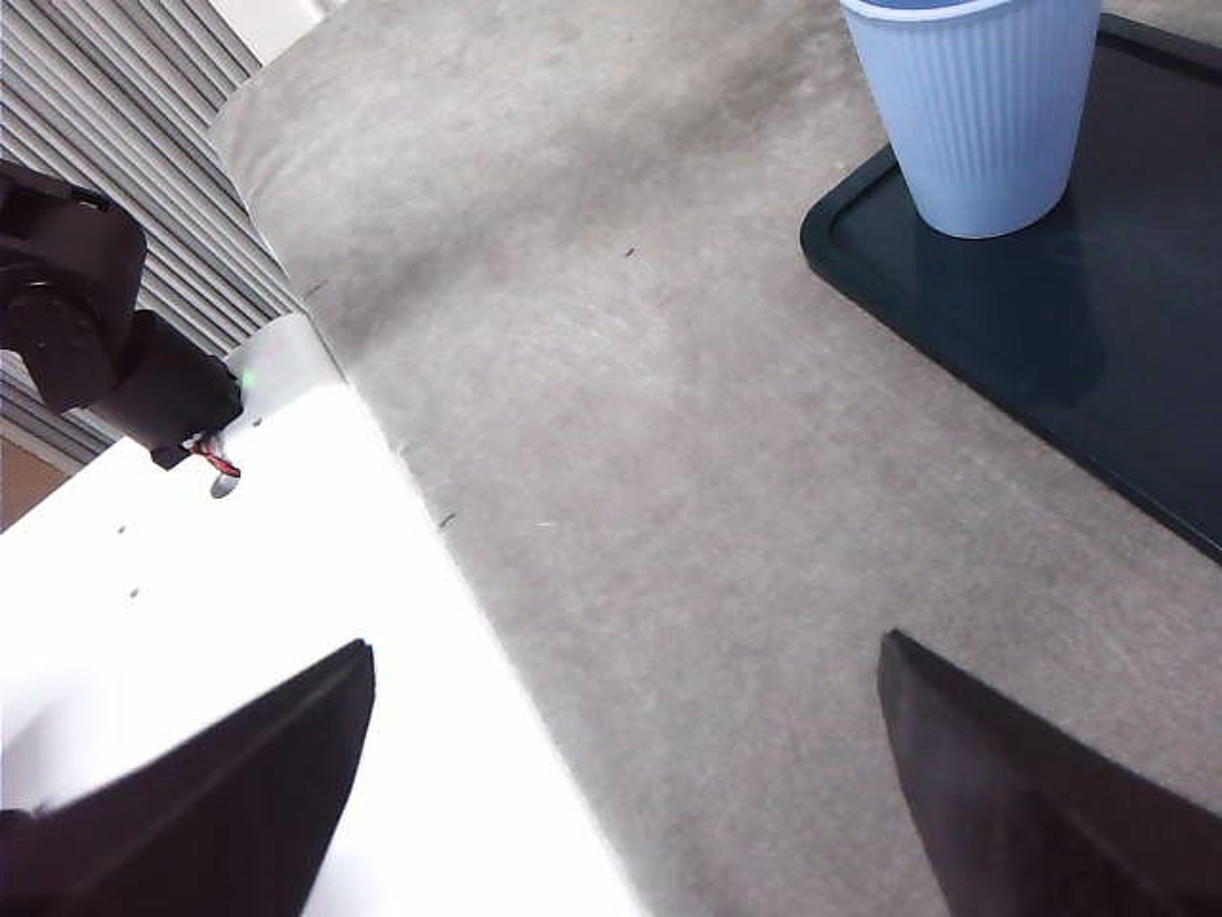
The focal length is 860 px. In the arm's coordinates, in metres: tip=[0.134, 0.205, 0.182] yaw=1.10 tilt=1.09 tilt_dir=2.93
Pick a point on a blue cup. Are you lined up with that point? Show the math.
Blue cup: pixel (974, 106)
Going straight down, the gripper lands at: (880, 890)
Error right in the picture ≈ 0.084 m
Error up in the picture ≈ 0.207 m
Picture right, in the arm's axes = (cos(yaw), sin(yaw)) = (cos(1.10), sin(1.10)) = (0.454, 0.891)
Picture up, in the arm's axes = (-sin(yaw), cos(yaw)) = (-0.891, 0.454)
Move = error right · picture right + error up · picture up = 0.084 · (0.454, 0.891) + 0.207 · (-0.891, 0.454) = (-0.146, 0.169) m
Target = tip + move = (0.134, 0.205) + (-0.146, 0.169) = (-0.012, 0.374) m
Length of the move = √((-0.146)² + 0.169²) = 0.223 m
Lined up (within 0.02 m)? 0.223 ≥ 0.02, so no
